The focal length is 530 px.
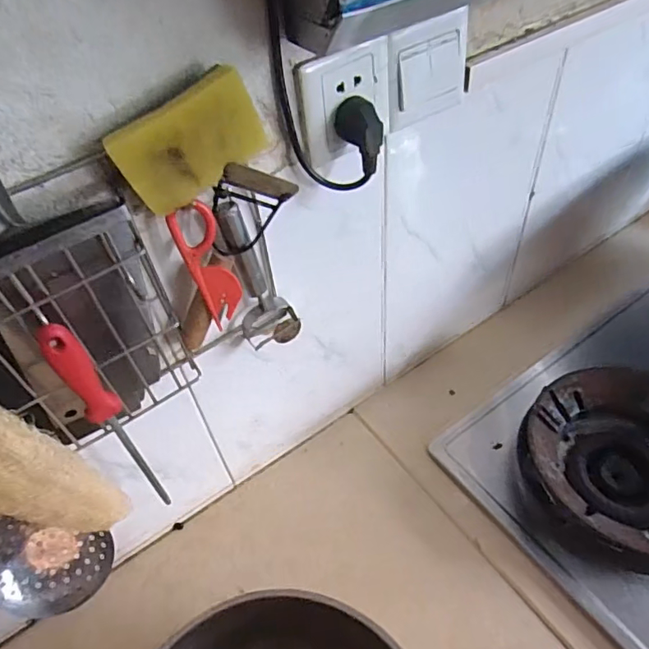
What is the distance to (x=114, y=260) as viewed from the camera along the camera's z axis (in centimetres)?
34.8

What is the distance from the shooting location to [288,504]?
0.667m

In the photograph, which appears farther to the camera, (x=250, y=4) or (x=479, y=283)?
(x=479, y=283)

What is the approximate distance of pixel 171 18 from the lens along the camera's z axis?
0.319 meters

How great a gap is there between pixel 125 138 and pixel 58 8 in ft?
0.233

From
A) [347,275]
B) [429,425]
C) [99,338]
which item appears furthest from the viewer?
[429,425]

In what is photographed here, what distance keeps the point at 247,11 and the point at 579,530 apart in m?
0.605

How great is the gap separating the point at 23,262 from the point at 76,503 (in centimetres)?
18.4

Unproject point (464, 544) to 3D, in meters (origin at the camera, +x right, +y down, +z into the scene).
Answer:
(0.163, 0.255, 0.614)

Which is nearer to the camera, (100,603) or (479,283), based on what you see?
(100,603)

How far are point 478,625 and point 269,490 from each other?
282 mm

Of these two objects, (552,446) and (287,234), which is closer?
(287,234)

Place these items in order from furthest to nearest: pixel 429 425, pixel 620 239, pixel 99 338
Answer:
pixel 620 239
pixel 429 425
pixel 99 338

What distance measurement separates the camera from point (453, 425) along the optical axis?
2.316ft

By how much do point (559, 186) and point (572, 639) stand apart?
545 mm

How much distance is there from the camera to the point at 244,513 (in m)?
0.661

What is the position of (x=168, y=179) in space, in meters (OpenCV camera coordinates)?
(-0.103, -0.095, 0.348)

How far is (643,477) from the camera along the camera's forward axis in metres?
0.635

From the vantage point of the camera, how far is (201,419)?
1.850 feet

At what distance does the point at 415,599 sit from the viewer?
1.900ft

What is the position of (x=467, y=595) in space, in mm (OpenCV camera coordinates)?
(156, 295, 577)

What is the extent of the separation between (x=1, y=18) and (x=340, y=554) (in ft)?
1.935

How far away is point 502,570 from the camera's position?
593 mm
